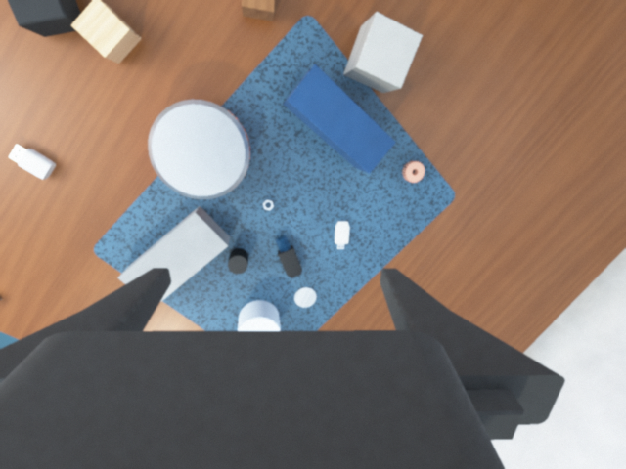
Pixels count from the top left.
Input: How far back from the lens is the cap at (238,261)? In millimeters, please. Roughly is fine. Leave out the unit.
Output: 335
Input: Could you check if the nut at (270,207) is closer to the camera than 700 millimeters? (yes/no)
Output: yes
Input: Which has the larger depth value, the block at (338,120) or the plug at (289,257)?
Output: plug
